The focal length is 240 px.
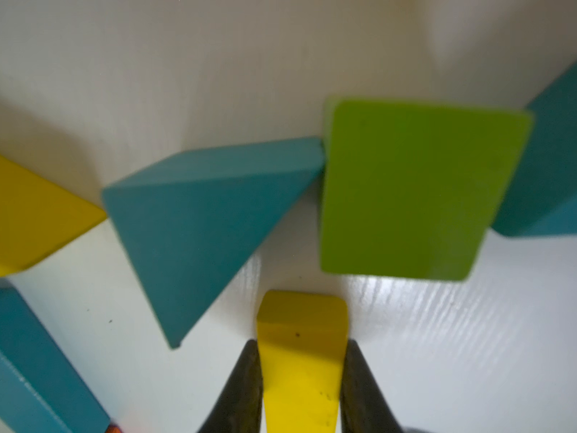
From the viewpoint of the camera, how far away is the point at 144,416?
0.444ft

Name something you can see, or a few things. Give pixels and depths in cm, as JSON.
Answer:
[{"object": "yellow bar", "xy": [300, 378], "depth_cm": 8.4}, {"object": "green cube", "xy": [417, 188], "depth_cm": 3.8}]

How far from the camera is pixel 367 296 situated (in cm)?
8.7

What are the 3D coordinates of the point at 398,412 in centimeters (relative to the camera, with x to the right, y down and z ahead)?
(5.5, 9.1, 11.7)

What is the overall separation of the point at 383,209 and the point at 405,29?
1.68 inches

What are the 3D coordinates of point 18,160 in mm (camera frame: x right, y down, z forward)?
(-79, -16, 75)

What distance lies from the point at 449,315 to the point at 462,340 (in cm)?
1.5

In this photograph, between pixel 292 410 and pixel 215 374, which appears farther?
pixel 215 374

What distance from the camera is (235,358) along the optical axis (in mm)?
110

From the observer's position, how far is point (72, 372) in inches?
4.70

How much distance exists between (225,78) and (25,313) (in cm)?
11.9

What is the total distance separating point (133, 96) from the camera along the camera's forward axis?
0.217ft

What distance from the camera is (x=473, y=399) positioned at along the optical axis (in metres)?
0.109

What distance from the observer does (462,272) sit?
45 mm

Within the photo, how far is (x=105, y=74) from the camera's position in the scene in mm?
64

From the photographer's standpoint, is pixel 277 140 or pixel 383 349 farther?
pixel 383 349

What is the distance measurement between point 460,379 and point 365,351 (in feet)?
0.155

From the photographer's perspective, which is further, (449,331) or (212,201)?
(449,331)
